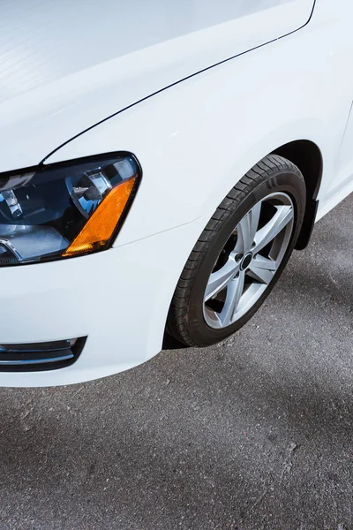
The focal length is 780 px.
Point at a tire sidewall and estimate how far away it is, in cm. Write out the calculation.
Location: (220, 240)
Endpoints: (193, 337), (290, 171)
Size in pixels = √((290 - 193)² + (337 - 171)²) = 192 px
Real size ≈ 55.7 cm
Depth = focal length × real size / size in pixels = 780 × 55.7 / 192 = 226.3 cm
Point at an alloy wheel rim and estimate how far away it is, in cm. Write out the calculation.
Location: (249, 260)
Endpoints: (212, 327), (286, 194)
Size in pixels = √((286 - 212)² + (327 - 194)²) = 152 px
Real size ≈ 47.2 cm
Depth = focal length × real size / size in pixels = 780 × 47.2 / 152 = 242.2 cm
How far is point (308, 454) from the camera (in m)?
2.240
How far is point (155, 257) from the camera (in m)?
2.010
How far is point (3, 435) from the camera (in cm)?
229.7
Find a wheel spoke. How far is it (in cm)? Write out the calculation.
Location: (232, 299)
Endpoints: (223, 325), (242, 271)
Size in pixels = √((242 - 223)² + (325 - 271)²) = 57 px
Real size ≈ 17.7 cm
Depth = focal length × real size / size in pixels = 780 × 17.7 / 57 = 242.2 cm
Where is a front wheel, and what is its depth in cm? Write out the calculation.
Location: (239, 253)
Endpoints: (186, 344), (292, 163)
Size in pixels = √((292 - 186)² + (344 - 163)²) = 210 px
Real size ≈ 63.0 cm
Depth = focal length × real size / size in pixels = 780 × 63.0 / 210 = 234.0 cm
